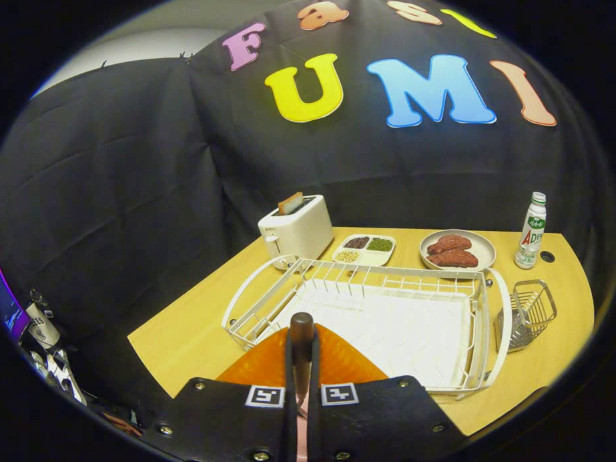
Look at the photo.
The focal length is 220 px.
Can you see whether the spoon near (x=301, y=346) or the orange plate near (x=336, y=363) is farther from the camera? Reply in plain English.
Measured from the camera, the farther of the spoon near (x=301, y=346) and the orange plate near (x=336, y=363) is the spoon.
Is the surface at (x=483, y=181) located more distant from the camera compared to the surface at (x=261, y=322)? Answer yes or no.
Yes
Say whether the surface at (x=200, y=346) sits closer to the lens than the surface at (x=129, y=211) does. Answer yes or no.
Yes
